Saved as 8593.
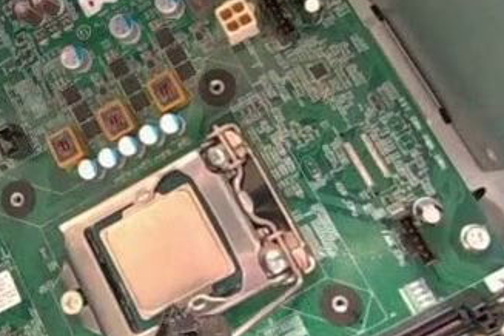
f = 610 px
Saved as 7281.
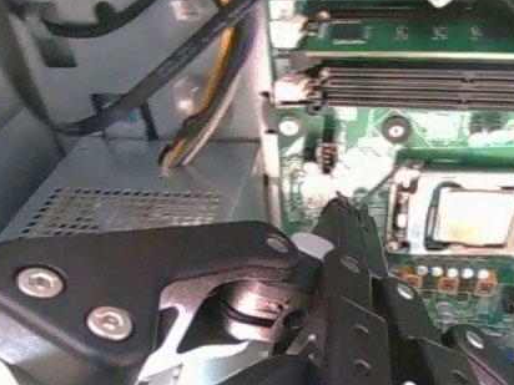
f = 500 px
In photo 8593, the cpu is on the left.
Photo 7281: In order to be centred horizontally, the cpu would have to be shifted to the left.
